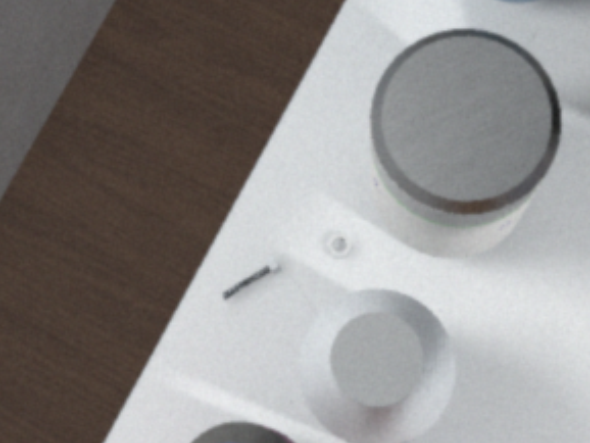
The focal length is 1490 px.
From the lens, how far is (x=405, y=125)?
0.510 metres

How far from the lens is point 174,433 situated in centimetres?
61.9

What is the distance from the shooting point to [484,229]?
0.549 meters

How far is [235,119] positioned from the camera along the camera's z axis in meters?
1.510

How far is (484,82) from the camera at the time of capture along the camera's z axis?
510 mm

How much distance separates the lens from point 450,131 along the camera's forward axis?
508 millimetres

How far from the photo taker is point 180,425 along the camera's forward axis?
2.032ft

